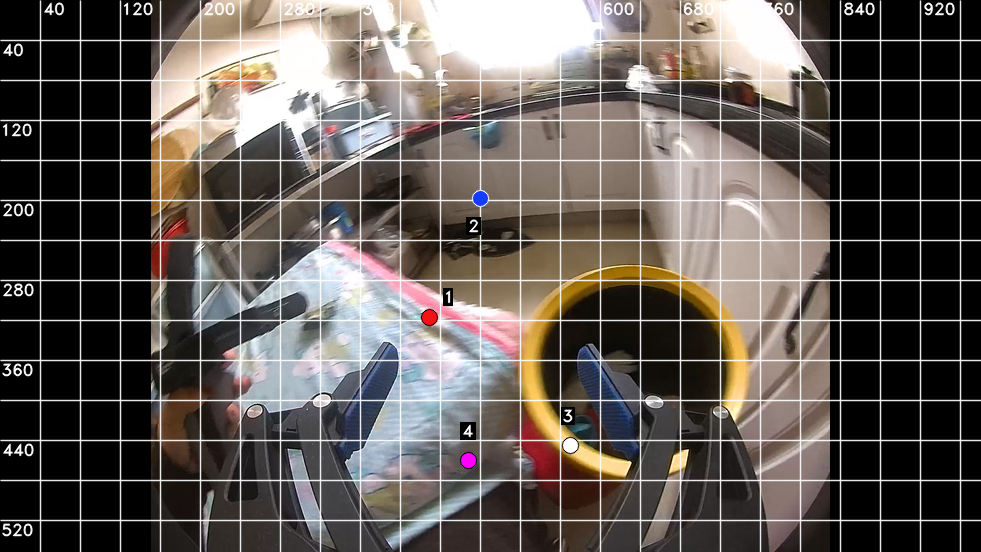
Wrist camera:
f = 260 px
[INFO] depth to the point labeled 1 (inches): 12.0
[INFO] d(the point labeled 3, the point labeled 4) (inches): 3.6
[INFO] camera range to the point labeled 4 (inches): 7.5
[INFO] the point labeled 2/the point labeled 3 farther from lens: point labeled 2
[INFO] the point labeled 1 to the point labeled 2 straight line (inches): 52.5
